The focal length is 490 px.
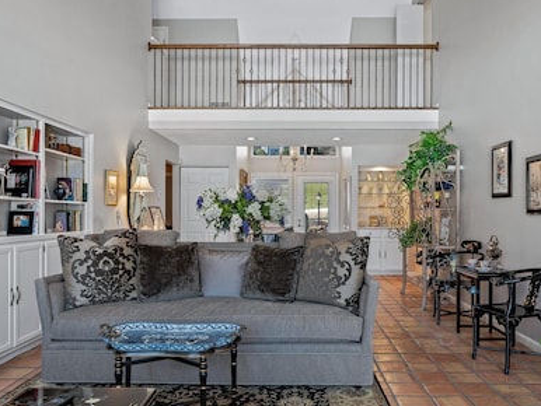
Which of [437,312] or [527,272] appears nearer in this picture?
[527,272]

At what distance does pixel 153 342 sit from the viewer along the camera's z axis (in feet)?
8.24

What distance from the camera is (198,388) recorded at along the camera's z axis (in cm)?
319

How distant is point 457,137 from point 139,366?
15.9 feet

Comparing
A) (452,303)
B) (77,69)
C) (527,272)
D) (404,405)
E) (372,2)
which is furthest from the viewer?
(372,2)

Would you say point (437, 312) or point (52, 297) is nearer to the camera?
point (52, 297)

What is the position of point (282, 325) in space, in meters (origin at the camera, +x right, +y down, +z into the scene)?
(0.07, 0.81, 3.24)

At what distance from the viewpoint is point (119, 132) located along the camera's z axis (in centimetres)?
608

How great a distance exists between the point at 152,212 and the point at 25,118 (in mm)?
3211

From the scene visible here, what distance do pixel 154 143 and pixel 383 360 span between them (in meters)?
5.03

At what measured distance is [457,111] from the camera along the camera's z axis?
20.6 ft

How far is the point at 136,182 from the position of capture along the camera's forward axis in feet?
20.7

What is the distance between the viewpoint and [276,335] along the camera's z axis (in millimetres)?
3241

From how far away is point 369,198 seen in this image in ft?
31.4

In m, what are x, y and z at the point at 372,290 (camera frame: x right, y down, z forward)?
(0.66, 0.58, 3.27)

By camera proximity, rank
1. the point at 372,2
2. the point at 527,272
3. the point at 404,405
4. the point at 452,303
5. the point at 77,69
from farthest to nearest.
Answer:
the point at 372,2 → the point at 452,303 → the point at 77,69 → the point at 527,272 → the point at 404,405

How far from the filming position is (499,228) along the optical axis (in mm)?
5045

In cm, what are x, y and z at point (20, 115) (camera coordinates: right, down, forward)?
(-214, -75, 409)

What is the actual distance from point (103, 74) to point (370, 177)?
5.60 m

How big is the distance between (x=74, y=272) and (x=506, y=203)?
13.0 feet

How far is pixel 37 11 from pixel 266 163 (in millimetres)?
6814

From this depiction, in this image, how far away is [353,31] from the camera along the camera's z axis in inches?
398

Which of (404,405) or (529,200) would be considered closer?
(404,405)
